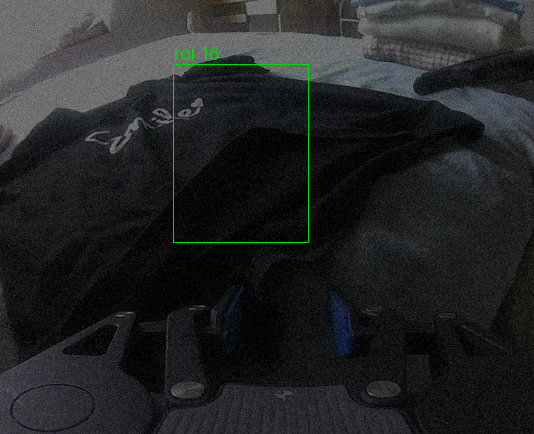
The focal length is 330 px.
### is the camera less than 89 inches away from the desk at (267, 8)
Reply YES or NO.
YES.

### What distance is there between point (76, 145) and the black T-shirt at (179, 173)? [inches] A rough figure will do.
Around 8 inches.

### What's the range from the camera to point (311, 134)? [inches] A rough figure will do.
Around 11 inches.

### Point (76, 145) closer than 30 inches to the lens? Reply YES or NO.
YES.

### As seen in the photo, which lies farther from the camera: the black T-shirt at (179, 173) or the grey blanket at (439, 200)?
The black T-shirt.

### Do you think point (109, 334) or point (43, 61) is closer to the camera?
Point (109, 334).

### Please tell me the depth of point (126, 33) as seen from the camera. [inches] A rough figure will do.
Around 75 inches.

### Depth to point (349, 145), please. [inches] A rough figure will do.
Around 10 inches.

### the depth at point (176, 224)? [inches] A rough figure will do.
Around 8 inches.

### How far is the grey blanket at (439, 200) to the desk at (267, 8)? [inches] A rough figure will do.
Around 77 inches.

